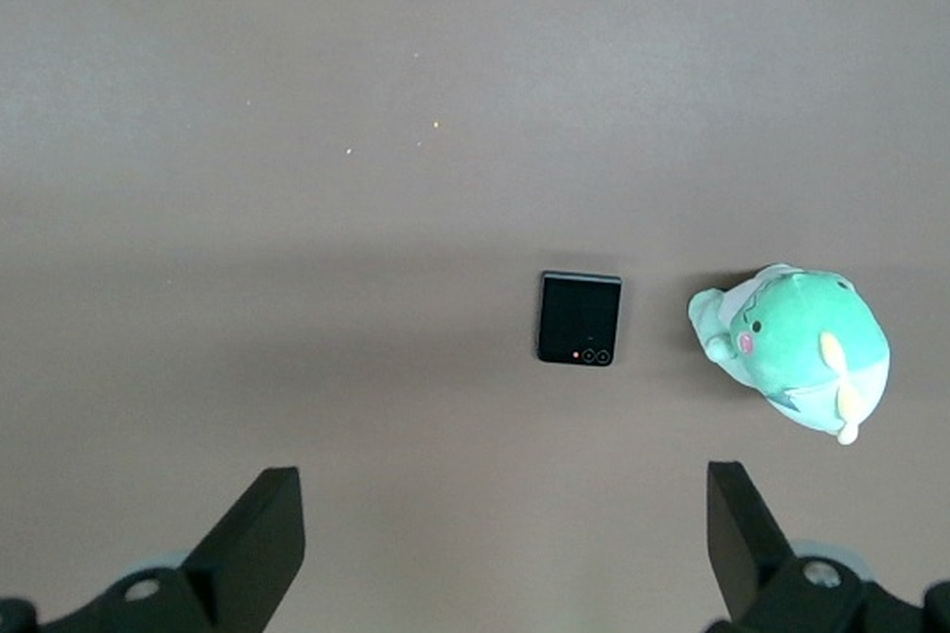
Of the plush toy and the black phone, the narrower object in reality is the black phone.
Measured against the black phone, the plush toy falls to the right in the image.
